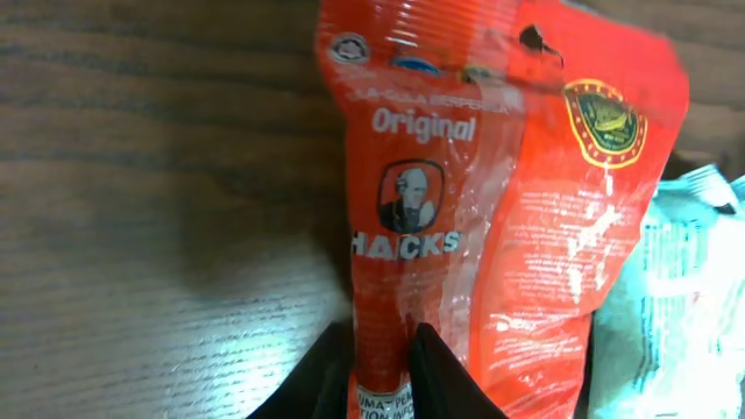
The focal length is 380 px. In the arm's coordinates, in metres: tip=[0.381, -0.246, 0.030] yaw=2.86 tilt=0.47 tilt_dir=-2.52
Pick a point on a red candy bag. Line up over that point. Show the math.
Red candy bag: pixel (512, 221)
Spot straight below the gripper: (371, 343)
Offset right in the image: about 0.045 m
Offset up in the image: about 0.030 m
Image right, in the arm's axes = (cos(yaw), sin(yaw)) = (cos(2.86), sin(2.86)) = (-0.961, 0.278)
Image up, in the arm's axes = (-sin(yaw), cos(yaw)) = (-0.278, -0.961)
Move = offset right * image right + offset up * image up = 0.045 * (-0.961, 0.278) + 0.030 * (-0.278, -0.961) = (-0.052, -0.016) m
Target = tip + move = (0.381, -0.246) + (-0.052, -0.016) = (0.329, -0.262) m
Distance to move = sqrt((-0.052)^2 + (-0.016)^2) = 0.054 m
Lined up before the move (within 0.02 m)? 0.054 >= 0.02, so no
